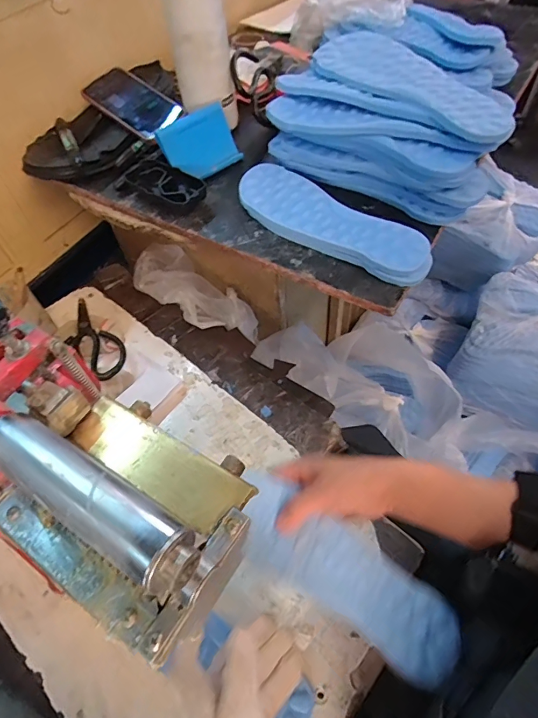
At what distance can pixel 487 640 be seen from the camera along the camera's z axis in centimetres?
35.2

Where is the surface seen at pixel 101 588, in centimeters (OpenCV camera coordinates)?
(-10.8, 14.8, 27.2)

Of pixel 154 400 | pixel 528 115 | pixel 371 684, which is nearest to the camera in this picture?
pixel 371 684

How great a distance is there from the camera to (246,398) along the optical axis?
0.602 m

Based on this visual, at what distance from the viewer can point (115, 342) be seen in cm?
62.3

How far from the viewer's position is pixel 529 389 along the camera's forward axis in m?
0.892

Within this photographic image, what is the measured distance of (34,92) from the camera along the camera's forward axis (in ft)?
1.880

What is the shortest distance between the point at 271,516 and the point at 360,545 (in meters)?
0.079

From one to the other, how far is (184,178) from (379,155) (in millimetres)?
238

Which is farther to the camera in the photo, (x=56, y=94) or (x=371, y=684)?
(x=56, y=94)

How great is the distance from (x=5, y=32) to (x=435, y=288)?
3.517 ft

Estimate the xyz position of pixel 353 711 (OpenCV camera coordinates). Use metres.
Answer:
(0.077, 0.323, 0.386)

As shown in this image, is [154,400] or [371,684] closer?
[371,684]

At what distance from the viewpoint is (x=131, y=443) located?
0.333 meters

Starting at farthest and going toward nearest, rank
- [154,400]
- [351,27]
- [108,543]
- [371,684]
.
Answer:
[351,27] > [154,400] > [371,684] > [108,543]

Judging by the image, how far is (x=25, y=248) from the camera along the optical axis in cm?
66.7

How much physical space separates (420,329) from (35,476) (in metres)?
1.045

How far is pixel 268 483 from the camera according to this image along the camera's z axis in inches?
15.01

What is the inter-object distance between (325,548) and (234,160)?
0.495 meters

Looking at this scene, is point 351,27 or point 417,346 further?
point 417,346

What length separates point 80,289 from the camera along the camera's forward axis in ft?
2.392

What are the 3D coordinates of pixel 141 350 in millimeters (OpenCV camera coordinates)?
(-194, -13, 640)

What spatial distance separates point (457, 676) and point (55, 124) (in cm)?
80.4
